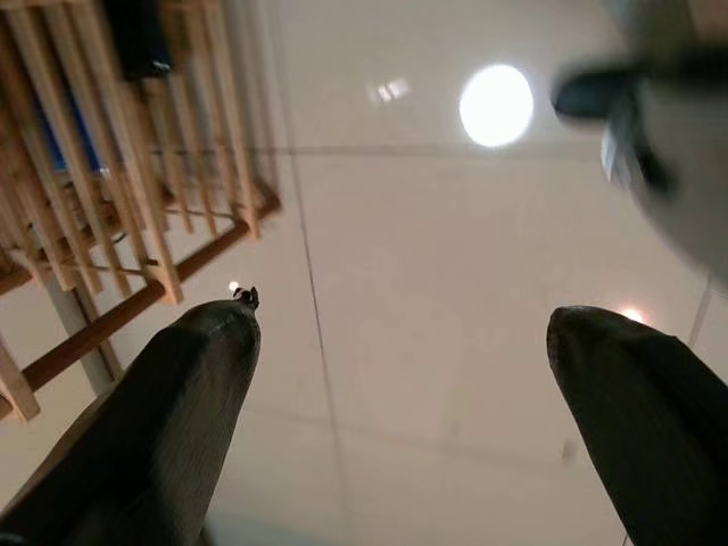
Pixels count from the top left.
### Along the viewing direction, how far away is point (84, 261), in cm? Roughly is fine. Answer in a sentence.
The depth is 56 centimetres.

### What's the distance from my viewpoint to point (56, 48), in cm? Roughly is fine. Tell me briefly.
42 centimetres, roughly.

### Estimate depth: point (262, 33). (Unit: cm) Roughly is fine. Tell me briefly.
65 centimetres.

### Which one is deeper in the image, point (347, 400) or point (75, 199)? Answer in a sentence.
My answer is point (347, 400).

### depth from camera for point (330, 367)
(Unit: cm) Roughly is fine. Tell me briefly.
Roughly 89 centimetres from the viewpoint.

